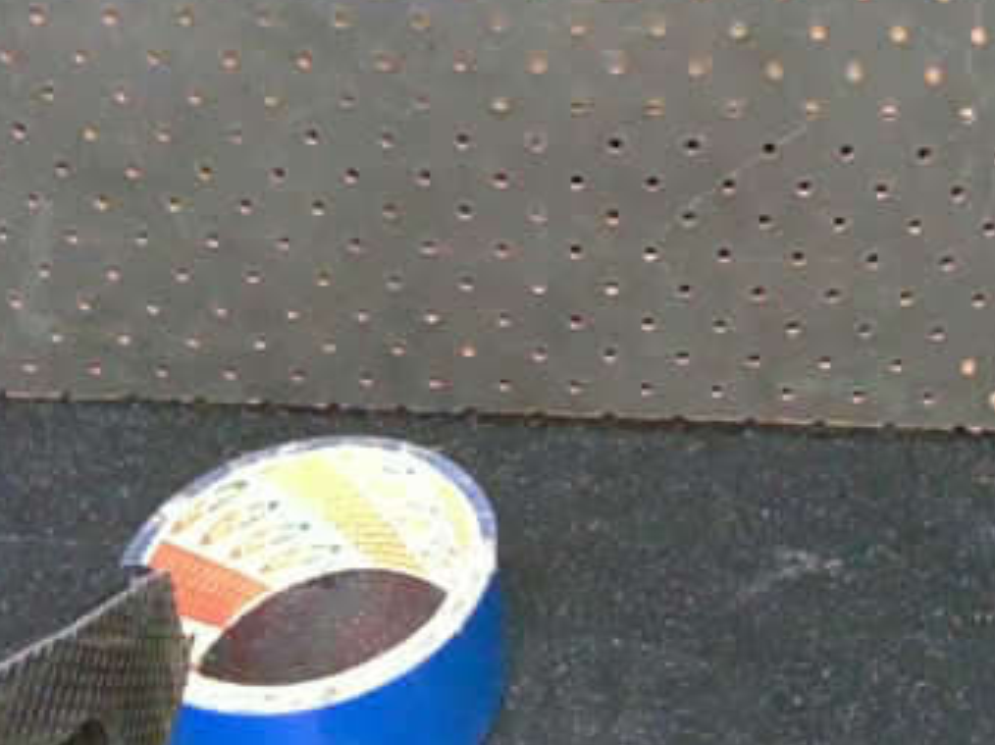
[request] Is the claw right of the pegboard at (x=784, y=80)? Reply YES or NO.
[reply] NO.
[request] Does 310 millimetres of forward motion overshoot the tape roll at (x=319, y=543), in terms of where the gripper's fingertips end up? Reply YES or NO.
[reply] YES.
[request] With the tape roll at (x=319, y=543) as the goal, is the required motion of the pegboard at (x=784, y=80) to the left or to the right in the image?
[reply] left
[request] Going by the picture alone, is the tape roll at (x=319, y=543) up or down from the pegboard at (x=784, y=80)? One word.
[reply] down
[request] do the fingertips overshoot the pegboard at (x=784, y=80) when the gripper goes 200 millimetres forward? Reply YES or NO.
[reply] NO.
